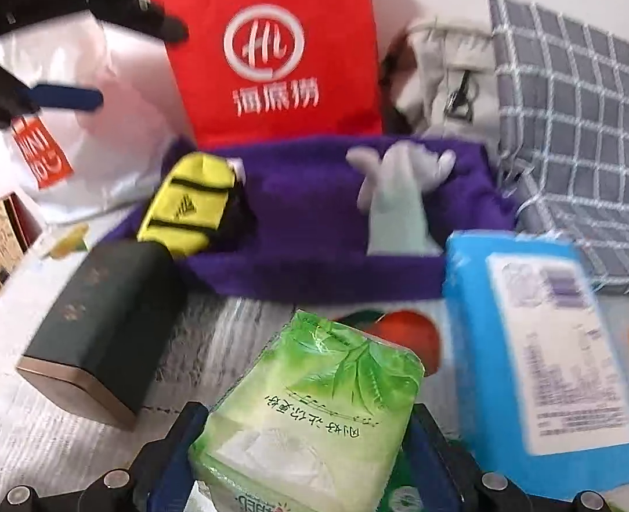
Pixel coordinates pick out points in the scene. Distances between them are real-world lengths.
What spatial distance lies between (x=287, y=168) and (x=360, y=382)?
0.326 m

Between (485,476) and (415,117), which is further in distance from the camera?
(415,117)

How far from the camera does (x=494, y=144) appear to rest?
34.9 centimetres

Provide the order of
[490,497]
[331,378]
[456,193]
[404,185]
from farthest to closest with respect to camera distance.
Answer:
[456,193] → [404,185] → [331,378] → [490,497]

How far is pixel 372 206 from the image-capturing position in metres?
0.279

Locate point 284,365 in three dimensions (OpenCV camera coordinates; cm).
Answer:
(-1.0, 3.5, 11.1)

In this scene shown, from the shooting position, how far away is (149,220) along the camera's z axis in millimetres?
276

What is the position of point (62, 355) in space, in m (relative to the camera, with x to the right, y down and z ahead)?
(-0.148, 0.052, 0.165)

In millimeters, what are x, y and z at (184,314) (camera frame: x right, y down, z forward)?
(-101, 43, 263)

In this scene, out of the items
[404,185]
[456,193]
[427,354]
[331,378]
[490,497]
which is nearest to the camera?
[490,497]

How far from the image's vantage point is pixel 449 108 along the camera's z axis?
35.5cm

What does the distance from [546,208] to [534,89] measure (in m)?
0.120

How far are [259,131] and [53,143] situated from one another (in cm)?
24.4

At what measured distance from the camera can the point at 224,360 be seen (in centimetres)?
22.6

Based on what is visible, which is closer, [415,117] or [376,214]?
[376,214]

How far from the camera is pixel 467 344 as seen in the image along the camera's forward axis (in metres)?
0.164

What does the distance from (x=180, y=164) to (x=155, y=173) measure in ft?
0.407

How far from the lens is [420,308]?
0.783ft

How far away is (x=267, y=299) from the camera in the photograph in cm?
26.1

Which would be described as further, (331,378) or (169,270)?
(169,270)

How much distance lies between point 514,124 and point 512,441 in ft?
0.937

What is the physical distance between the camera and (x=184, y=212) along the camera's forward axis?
0.288 metres

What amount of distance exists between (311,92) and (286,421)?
350mm
